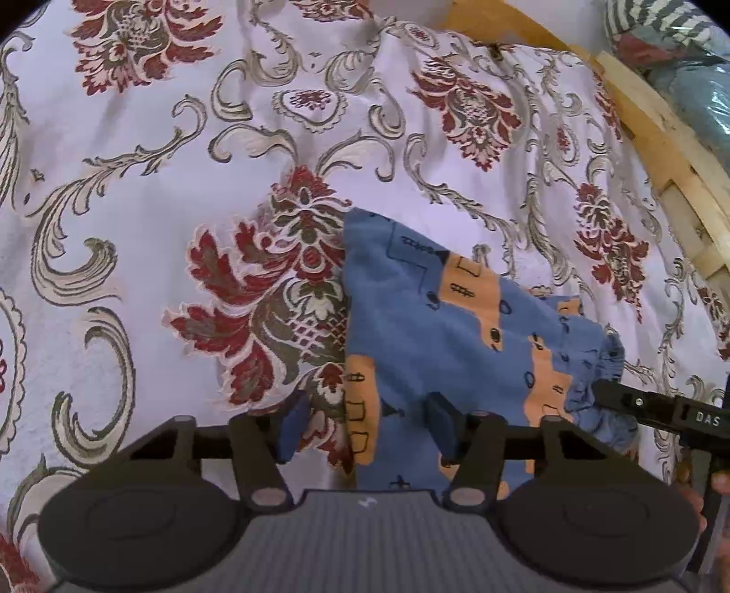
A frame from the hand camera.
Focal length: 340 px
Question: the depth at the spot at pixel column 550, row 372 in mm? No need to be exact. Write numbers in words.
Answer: One hundred eighty-seven millimetres

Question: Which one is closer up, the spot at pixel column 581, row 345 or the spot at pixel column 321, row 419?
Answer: The spot at pixel column 321, row 419

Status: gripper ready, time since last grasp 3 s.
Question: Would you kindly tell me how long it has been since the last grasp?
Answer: 3 seconds

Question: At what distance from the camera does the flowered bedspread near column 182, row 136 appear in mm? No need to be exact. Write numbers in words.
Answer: One hundred ninety-seven millimetres

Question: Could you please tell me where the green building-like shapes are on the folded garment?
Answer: The building-like shapes on the garment are orange, not green.

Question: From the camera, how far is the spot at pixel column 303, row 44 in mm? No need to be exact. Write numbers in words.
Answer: Two hundred ninety-three millimetres

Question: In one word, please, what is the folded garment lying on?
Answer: Fabric

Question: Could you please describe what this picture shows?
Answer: A folded blue garment with orange building-like shapes lies on a pale floral fabric, with a black gripper in the foreground, a hand holding a dark device at the right, and a wooden frame at the upper right.

